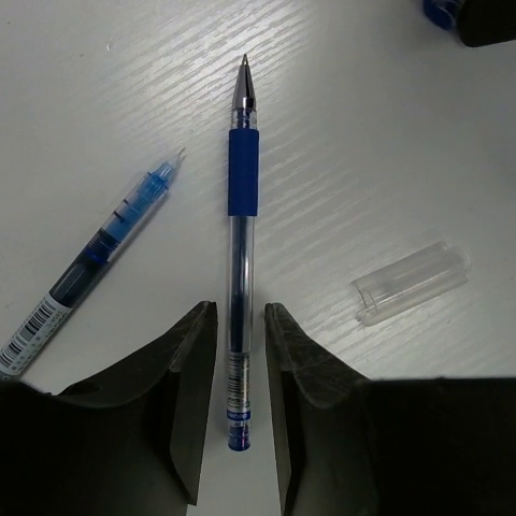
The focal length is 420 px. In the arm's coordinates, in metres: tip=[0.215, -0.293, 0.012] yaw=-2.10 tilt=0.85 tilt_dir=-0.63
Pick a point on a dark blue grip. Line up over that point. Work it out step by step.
Dark blue grip: pixel (244, 140)
Spot straight below the gripper: (236, 309)
Offset right in the image ≈ 0.003 m
Offset up in the image ≈ 0.058 m
Image right, in the arm's axes = (cos(yaw), sin(yaw)) = (cos(-2.10), sin(-2.10)) = (-0.505, -0.863)
Image up, in the arm's axes = (-sin(yaw), cos(yaw)) = (0.863, -0.505)
Move = offset right × image right + offset up × image up = 0.003 × (-0.505, -0.863) + 0.058 × (0.863, -0.505) = (0.049, -0.032) m
Target = tip + move = (0.215, -0.293) + (0.049, -0.032) = (0.264, -0.325) m
Distance to move = √(0.049² + (-0.032)²) = 0.059 m
Lined up already (within 0.02 m)? 0.059 ≥ 0.02, so no
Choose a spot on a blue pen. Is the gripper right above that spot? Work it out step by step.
Blue pen: pixel (86, 269)
Spot straight below the gripper: (236, 309)
Offset right in the image ≈ -0.050 m
Offset up in the image ≈ 0.015 m
Image right, in the arm's axes = (cos(yaw), sin(yaw)) = (cos(-2.10), sin(-2.10)) = (-0.505, -0.863)
Image up, in the arm's axes = (-sin(yaw), cos(yaw)) = (0.863, -0.505)
Move = offset right × image right + offset up × image up = -0.050 × (-0.505, -0.863) + 0.015 × (0.863, -0.505) = (0.038, 0.036) m
Target = tip + move = (0.215, -0.293) + (0.038, 0.036) = (0.253, -0.257) m
Distance to move = √(0.038² + 0.036²) = 0.052 m
Lined up (within 0.02 m)? 0.052 ≥ 0.02, so no
